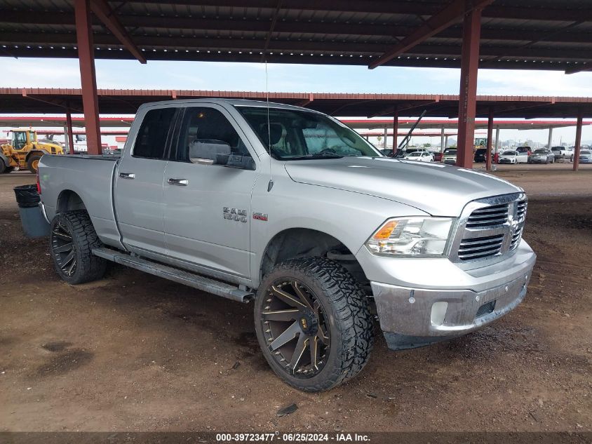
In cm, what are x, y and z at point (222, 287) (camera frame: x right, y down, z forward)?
(-57, 51, 337)

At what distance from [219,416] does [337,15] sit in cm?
1147

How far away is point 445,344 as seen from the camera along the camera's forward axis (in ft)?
12.0

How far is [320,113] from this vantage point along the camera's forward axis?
4.45 metres

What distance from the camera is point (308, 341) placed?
2.87 meters

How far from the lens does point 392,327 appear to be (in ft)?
8.29

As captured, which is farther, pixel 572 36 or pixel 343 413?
pixel 572 36

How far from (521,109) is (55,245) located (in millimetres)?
30858

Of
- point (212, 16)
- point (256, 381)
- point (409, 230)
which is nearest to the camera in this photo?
point (409, 230)

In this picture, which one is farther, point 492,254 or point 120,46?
point 120,46

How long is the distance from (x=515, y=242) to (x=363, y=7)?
375 inches

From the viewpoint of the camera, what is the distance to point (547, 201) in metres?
11.9

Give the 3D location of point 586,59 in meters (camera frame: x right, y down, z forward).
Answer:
(10.42, -5.82, 15.55)

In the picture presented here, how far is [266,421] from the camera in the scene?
2.59 metres

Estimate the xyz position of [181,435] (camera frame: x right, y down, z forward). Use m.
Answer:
(-0.65, 1.21, 2.45)

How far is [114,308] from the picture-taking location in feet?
14.6

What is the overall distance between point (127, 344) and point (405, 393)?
2.27m

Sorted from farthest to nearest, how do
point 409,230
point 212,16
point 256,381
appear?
1. point 212,16
2. point 256,381
3. point 409,230

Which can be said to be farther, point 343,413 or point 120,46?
point 120,46

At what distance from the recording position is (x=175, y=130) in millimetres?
3989

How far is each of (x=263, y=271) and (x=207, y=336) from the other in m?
1.02

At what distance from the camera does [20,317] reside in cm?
421

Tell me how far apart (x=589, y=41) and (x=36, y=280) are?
633 inches
